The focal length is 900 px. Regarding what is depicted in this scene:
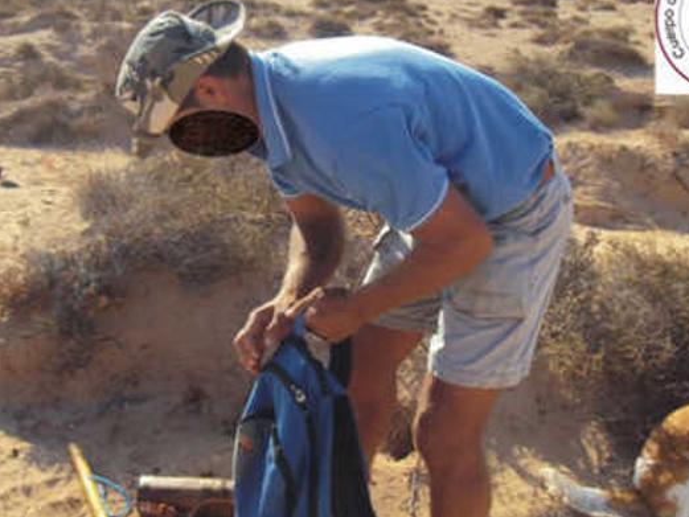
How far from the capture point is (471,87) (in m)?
2.10

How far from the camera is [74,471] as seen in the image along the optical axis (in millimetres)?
3627

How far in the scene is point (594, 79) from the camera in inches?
462

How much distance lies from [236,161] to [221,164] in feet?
0.29

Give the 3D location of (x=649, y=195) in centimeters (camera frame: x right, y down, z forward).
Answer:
(252, -52, 771)

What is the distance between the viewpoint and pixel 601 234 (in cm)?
632

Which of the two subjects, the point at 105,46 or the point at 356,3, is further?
the point at 356,3

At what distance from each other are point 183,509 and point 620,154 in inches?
226

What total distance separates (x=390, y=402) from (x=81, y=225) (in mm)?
2741

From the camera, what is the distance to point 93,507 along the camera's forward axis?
3.32 metres

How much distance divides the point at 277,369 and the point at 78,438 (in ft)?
6.70

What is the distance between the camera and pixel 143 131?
198 centimetres

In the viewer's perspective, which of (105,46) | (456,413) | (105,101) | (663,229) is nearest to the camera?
(456,413)

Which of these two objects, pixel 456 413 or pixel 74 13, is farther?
pixel 74 13

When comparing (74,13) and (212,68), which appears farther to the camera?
(74,13)

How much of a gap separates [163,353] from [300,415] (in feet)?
7.34

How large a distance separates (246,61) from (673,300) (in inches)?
106

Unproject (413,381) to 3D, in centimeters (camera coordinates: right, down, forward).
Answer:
(30, 55, 404)

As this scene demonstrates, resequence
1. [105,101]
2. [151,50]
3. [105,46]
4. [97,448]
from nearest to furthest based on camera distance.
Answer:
[151,50] → [97,448] → [105,101] → [105,46]

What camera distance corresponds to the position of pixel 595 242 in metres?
4.72

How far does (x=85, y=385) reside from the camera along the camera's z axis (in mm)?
4142

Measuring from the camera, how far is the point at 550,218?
7.37 feet

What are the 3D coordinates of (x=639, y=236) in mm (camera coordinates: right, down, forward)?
(2129, -161, 6744)
